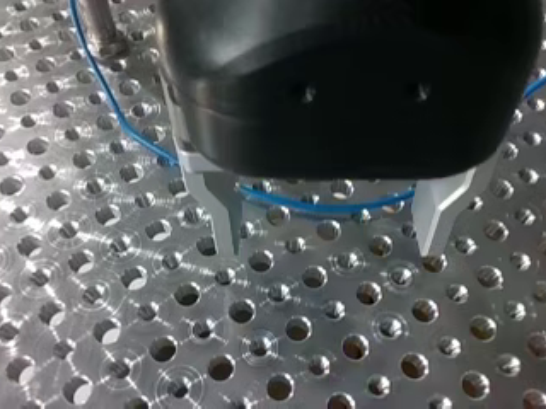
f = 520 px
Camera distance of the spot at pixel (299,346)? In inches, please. 6.8 in
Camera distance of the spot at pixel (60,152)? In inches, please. 8.4 in
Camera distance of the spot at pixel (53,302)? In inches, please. 7.1 in
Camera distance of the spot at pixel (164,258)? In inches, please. 7.5 in
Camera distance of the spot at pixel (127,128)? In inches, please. 8.6 in
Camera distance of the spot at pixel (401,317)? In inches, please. 7.0 in
